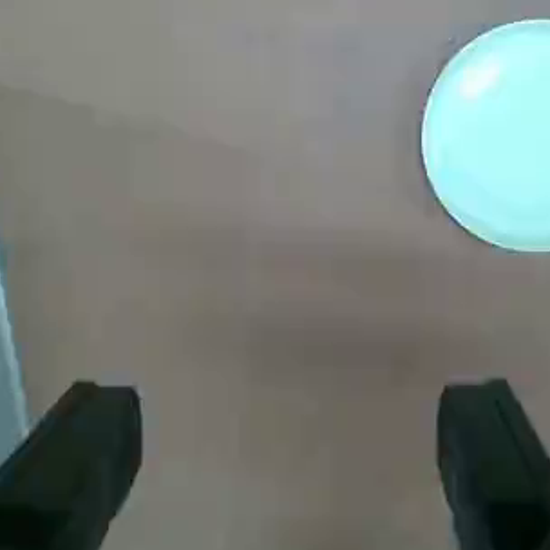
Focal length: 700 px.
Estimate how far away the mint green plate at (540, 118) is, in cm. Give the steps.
Physical size: about 18.5 cm
Opposite edges: (538, 20), (538, 250)
Size in pixels = 250 - 20 = 230 px
Depth = focal length * physical size / size in pixels = 700 * 18.5 / 230 = 56.3 cm
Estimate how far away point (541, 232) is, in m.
0.574
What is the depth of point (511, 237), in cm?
57.2
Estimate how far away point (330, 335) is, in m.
0.588
